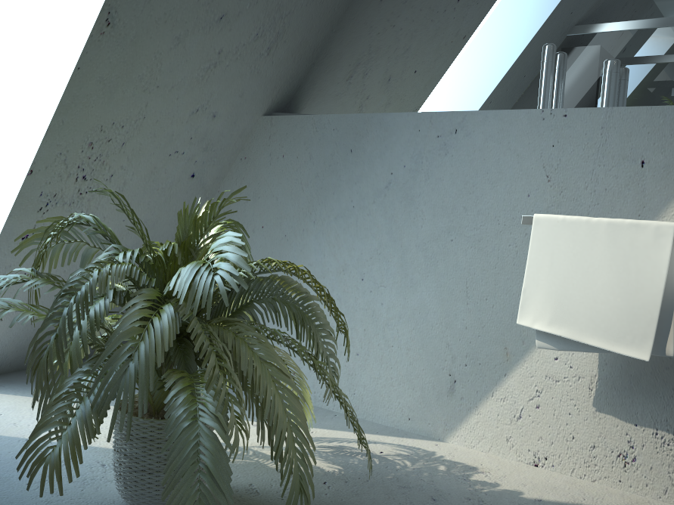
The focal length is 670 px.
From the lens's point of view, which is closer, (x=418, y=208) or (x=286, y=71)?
(x=418, y=208)

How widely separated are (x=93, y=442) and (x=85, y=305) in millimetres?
1014

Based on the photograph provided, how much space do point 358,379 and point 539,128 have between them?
1.20 m

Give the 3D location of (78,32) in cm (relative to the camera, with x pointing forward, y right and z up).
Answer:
(218, -83, 71)

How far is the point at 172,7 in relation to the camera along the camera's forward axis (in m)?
2.27

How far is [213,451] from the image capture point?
4.45 feet

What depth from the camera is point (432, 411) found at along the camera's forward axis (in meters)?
2.53

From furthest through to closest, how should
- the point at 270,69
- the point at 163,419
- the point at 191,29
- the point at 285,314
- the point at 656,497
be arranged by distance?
the point at 270,69 > the point at 191,29 > the point at 656,497 > the point at 285,314 > the point at 163,419

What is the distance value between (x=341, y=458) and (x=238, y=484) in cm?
40

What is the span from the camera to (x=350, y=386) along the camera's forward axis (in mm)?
2740

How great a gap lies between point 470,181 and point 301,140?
80 cm

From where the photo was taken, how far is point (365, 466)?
2.23 meters

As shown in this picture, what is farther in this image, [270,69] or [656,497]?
[270,69]

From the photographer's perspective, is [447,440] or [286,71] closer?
[447,440]

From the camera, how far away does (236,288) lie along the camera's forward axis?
1457mm

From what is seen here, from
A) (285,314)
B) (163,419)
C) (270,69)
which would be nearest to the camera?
(163,419)

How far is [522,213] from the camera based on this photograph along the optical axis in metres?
2.31

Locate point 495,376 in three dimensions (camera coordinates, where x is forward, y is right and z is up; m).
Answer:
(2.38, 0.57, -0.44)

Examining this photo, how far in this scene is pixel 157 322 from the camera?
1517mm

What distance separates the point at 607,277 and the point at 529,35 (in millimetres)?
966

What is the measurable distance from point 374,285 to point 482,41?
3.32ft

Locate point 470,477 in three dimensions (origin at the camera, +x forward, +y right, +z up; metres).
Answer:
(2.18, 0.44, -0.74)

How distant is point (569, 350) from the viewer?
2.06 meters
